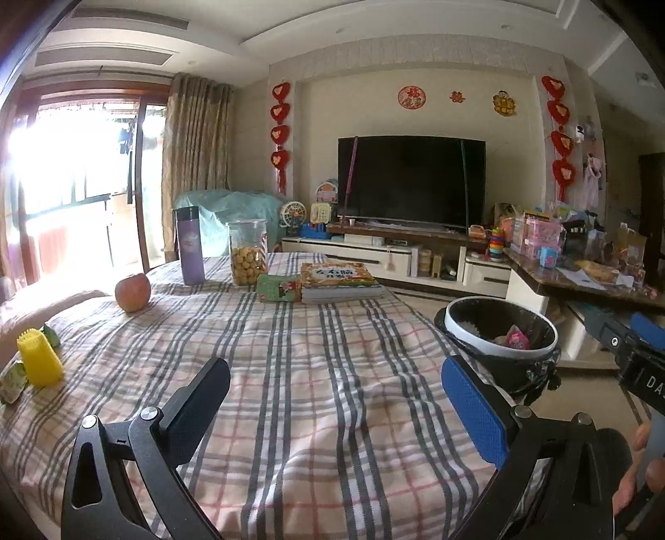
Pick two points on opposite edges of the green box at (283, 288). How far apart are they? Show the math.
Physical size ≈ 8.8 cm
Edge pixels: (256, 288), (301, 288)
Size in the image = 301 − 256 = 45 px
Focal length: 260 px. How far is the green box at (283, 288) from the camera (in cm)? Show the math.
Depth = focal length × physical size ÷ size in the image = 260 × 8.8 ÷ 45 = 50.8 cm
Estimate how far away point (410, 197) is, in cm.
181.9
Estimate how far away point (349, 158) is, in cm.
191.4
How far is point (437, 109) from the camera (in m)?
1.67
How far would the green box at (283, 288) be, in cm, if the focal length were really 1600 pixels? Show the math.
Depth = focal length × physical size ÷ size in the image = 1600 × 8.8 ÷ 45 = 312.9 cm
